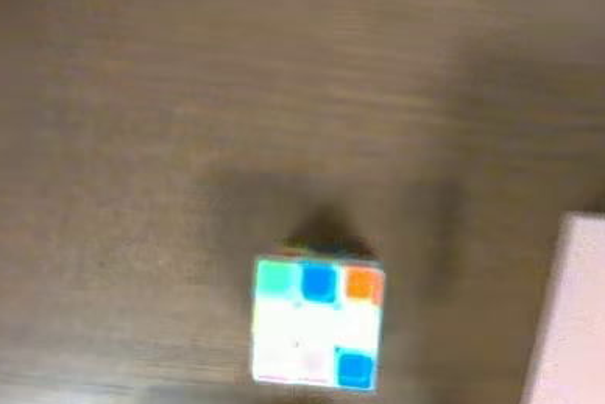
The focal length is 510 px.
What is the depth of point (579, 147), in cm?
26.5
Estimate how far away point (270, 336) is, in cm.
22.8
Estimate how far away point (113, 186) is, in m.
0.282
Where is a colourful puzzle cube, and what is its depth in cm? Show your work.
Pixel: (318, 292)
Endpoints: (310, 384), (322, 258)
Size in the image = √((322 − 310)² + (384 − 258)²) = 127 px
Real size ≈ 5.7 cm
Depth = focal length × real size / size in the image = 510 × 5.7 / 127 = 22.9 cm
